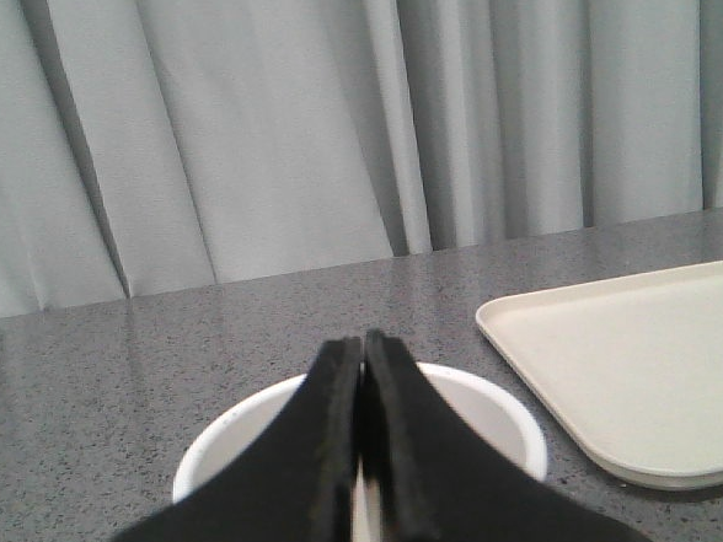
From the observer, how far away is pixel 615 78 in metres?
0.656

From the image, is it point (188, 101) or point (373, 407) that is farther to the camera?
point (188, 101)

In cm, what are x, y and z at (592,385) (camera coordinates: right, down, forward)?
(12.9, 6.3, 34.3)

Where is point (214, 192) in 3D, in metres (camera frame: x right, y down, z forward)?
(-0.153, -0.082, 0.623)

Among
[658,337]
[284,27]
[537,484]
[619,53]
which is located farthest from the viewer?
[619,53]

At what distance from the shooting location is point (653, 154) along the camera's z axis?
0.665m

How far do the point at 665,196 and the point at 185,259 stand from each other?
0.530m

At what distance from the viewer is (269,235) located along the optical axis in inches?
25.09

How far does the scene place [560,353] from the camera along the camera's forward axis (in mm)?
382

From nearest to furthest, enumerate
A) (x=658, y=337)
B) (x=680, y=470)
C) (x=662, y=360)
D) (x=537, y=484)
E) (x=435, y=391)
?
(x=537, y=484), (x=435, y=391), (x=680, y=470), (x=662, y=360), (x=658, y=337)

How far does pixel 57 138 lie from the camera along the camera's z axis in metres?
0.575

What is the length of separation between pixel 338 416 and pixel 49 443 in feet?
1.129

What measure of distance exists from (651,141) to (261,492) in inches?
27.49

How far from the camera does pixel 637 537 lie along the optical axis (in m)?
0.062

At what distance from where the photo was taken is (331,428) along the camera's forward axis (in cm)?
8.4

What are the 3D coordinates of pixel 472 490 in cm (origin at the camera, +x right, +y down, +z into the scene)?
(1.2, 2.4, 6.9)

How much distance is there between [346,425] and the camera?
88mm

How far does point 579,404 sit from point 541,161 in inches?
15.29

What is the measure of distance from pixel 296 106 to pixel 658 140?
1.297ft

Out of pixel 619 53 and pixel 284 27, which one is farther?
pixel 619 53

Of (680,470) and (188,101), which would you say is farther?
(188,101)

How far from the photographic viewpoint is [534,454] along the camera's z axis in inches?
6.35
